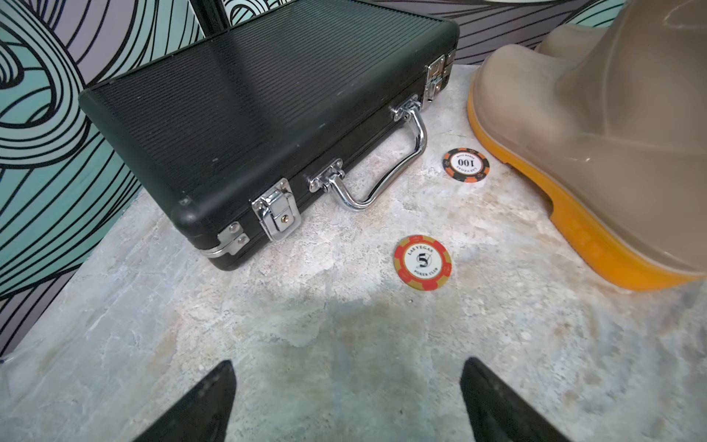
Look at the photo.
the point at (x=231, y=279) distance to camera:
18 centimeters
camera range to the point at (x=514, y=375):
14 centimeters
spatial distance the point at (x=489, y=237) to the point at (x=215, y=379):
19 centimeters
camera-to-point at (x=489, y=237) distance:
19 centimeters
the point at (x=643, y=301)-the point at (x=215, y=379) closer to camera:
The point at (x=215, y=379)
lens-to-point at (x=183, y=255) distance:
20 centimeters
